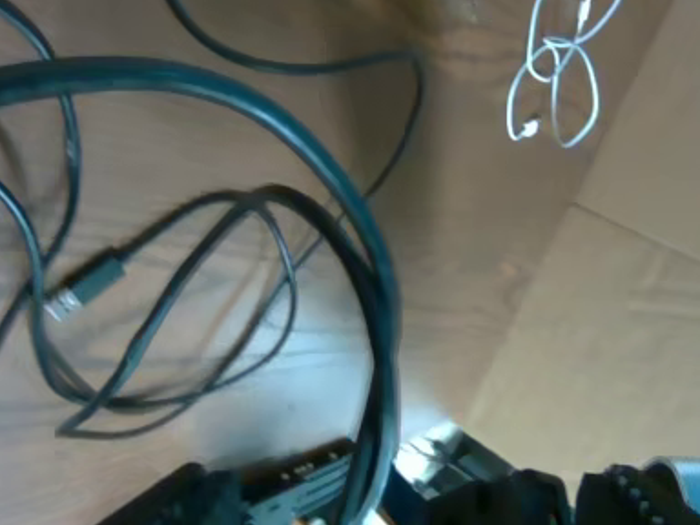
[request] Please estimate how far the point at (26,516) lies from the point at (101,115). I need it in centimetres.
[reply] Around 24.3 centimetres
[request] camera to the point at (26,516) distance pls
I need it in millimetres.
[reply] Around 360 millimetres
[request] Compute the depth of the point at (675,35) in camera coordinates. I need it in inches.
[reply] Around 30.3 inches
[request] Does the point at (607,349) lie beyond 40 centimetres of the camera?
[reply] Yes
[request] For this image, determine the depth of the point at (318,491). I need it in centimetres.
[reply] Around 59.1 centimetres
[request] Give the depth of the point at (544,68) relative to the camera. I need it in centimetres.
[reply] Around 58.9 centimetres
